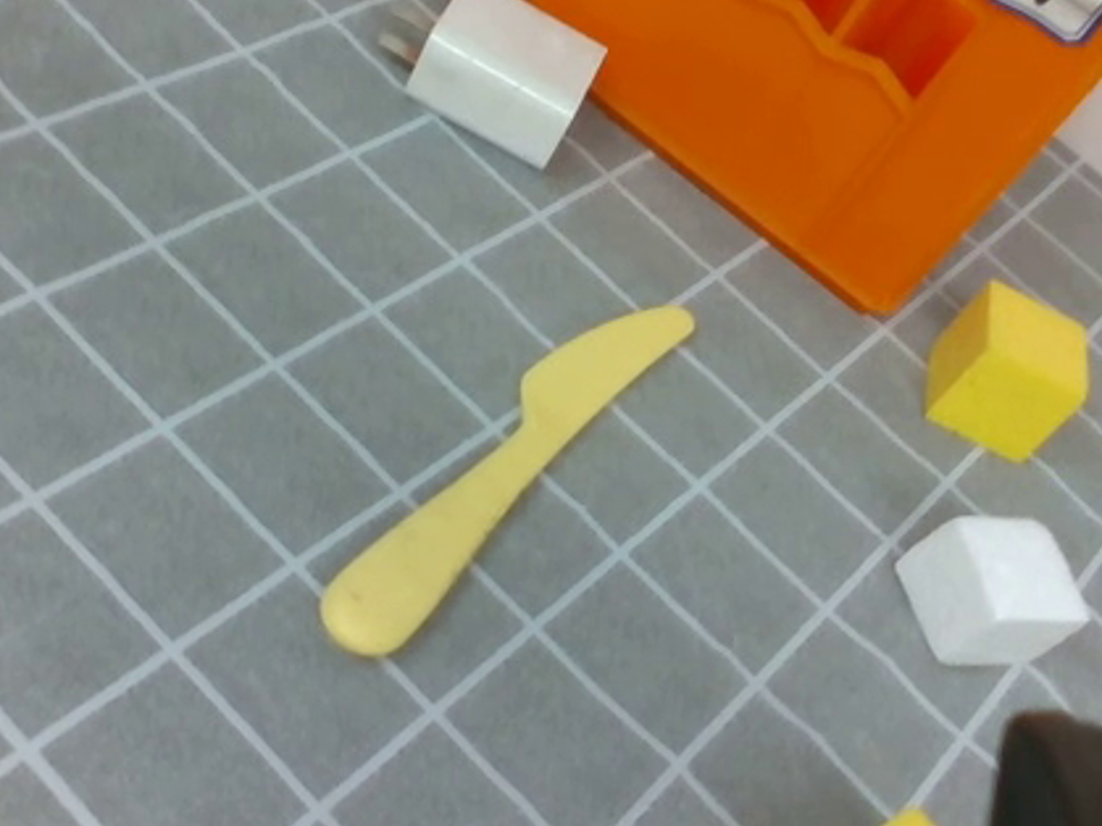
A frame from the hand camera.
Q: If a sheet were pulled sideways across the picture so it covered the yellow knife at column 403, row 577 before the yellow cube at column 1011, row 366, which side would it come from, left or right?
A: Left.
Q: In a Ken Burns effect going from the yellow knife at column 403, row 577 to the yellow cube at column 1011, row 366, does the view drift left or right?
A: Right.
